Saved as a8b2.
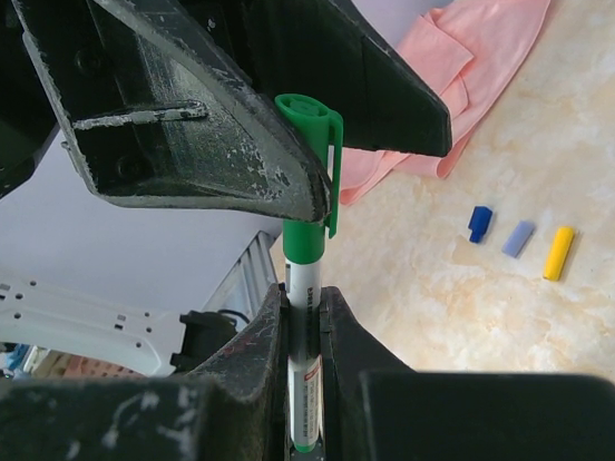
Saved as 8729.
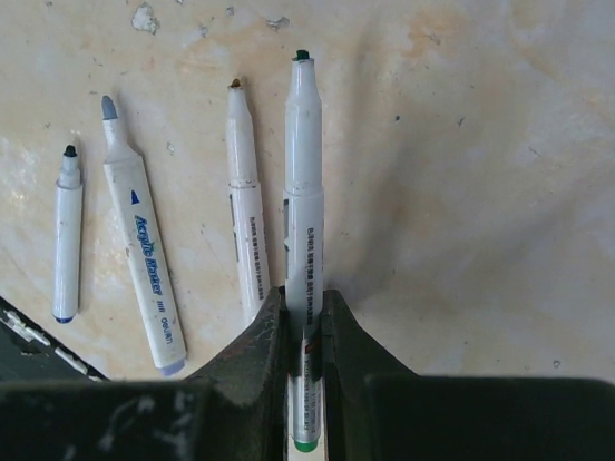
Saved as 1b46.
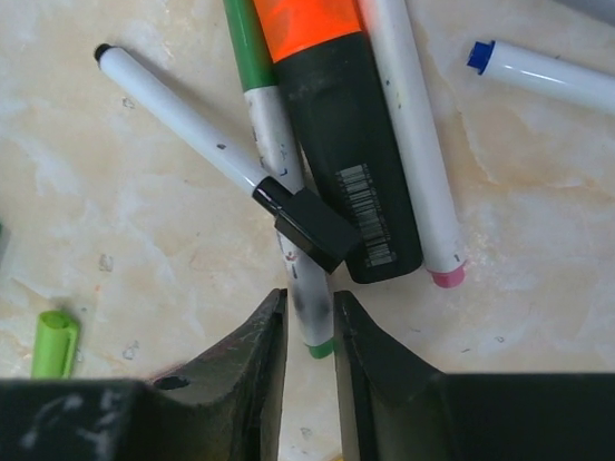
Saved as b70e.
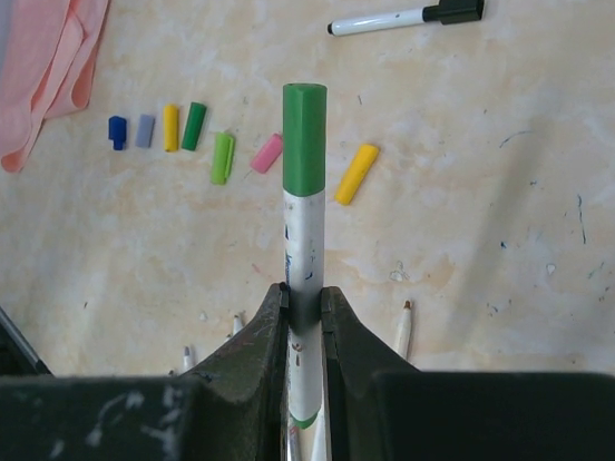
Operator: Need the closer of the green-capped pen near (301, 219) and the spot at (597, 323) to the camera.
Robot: the green-capped pen near (301, 219)
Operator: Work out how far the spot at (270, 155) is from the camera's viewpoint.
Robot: 322 mm
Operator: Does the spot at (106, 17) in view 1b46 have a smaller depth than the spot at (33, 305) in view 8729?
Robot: yes
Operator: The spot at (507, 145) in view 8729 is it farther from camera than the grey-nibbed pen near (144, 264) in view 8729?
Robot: no
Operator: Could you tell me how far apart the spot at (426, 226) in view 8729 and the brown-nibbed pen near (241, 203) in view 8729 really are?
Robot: 57 mm
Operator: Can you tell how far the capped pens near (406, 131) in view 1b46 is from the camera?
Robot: 127 mm
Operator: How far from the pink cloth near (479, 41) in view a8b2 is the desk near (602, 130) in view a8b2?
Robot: 226 mm
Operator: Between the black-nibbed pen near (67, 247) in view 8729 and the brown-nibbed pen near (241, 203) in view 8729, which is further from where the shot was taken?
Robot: the black-nibbed pen
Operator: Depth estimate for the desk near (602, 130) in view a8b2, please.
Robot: 340 mm
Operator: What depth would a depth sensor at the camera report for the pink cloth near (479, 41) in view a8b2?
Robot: 511 mm
